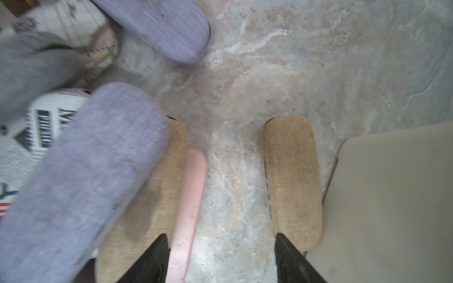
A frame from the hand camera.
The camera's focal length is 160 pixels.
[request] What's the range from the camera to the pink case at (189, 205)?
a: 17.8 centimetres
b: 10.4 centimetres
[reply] a
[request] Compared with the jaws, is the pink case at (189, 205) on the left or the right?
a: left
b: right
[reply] a
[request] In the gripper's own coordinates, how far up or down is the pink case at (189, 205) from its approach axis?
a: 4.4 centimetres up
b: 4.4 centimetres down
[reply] b
